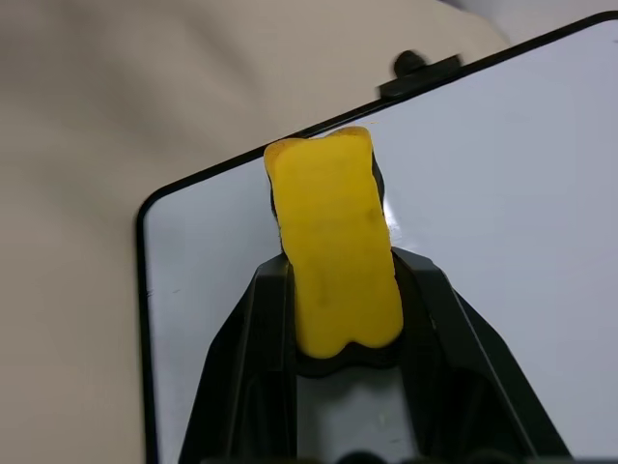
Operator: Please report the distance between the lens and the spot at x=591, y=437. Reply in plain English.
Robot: From where the picture was taken, the spot at x=591, y=437 is about 7.8 cm away.
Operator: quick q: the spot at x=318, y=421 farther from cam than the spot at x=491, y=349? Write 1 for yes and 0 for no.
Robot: 1
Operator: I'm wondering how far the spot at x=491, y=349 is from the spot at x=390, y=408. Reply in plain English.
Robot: The segment joining the spot at x=390, y=408 and the spot at x=491, y=349 has a length of 3.3 cm.
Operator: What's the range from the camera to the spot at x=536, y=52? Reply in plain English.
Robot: The distance from the camera to the spot at x=536, y=52 comes out to 12.3 cm.
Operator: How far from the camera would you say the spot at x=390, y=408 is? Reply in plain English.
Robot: The z-distance from the camera to the spot at x=390, y=408 is 8.8 cm.
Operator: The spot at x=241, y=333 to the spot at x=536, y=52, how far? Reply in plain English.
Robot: The real-world distance between the spot at x=241, y=333 and the spot at x=536, y=52 is approximately 12.8 cm.
